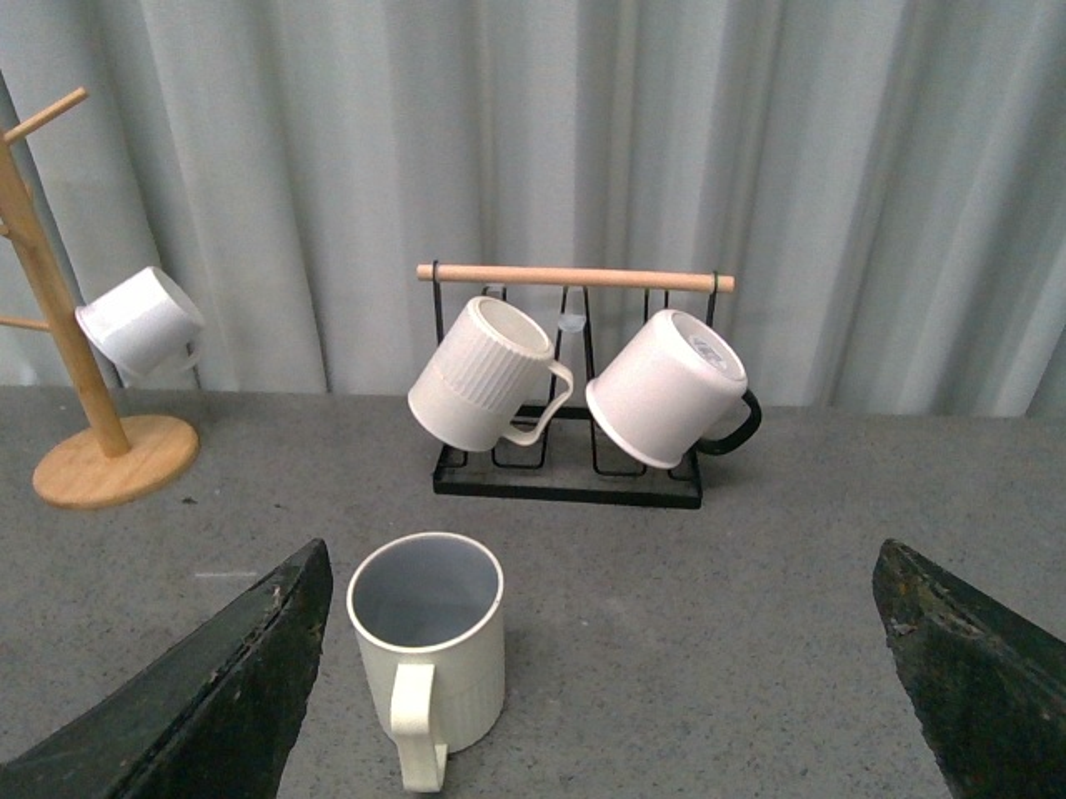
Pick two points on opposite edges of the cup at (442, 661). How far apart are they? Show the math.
Actual span: about 7.4 cm
Opposite edges: (363, 664), (503, 660)
Span in pixels = sqrt((503 - 363)^2 + (664 - 660)^2) = 140 px
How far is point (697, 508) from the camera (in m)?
0.546
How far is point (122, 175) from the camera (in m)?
0.593
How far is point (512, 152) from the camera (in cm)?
59.8
